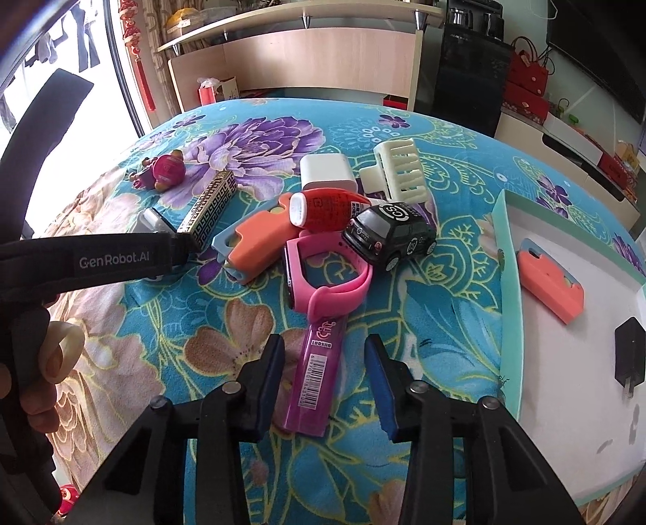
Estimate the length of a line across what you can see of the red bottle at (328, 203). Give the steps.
Actual size ≈ 2.7 cm
Endpoints: (327, 187), (331, 231)
Size in pixels = √((331 − 327)² + (231 − 187)²) = 44 px
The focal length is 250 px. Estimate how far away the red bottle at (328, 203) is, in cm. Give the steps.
Distance from the camera = focal length × actual size / size in pixels = 250 × 2.7 / 44 = 15.3 cm
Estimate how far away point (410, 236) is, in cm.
13.3
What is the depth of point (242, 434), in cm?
6.3
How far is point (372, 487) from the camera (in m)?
0.082
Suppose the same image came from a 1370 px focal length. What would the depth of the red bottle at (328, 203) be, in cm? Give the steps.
Distance from the camera = focal length × actual size / size in pixels = 1370 × 2.7 / 44 = 84.1 cm
